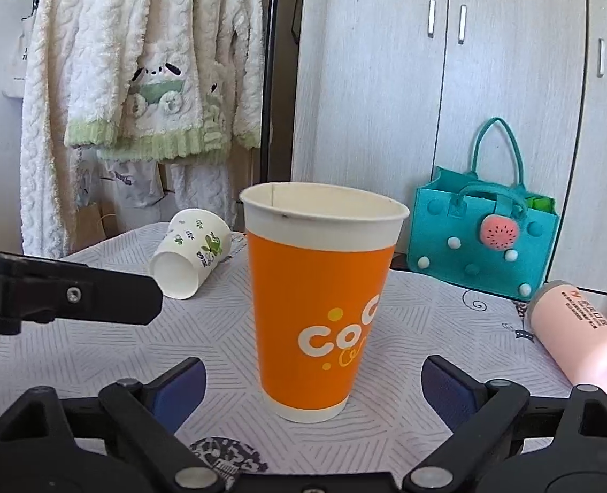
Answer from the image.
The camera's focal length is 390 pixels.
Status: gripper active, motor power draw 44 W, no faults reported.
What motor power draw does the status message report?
The status message reports a motor power draw of 44 W.
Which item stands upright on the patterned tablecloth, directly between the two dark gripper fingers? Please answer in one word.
Cup
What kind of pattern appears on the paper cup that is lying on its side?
It has a pattern of small green plant-like designs on a white background.
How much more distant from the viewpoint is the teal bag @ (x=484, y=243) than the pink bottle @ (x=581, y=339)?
17.4 in
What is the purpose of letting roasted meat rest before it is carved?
Resting allows the juices to redistribute through the meat, so that less is lost when it is carved.
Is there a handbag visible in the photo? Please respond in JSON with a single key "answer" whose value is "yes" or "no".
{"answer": "yes"}
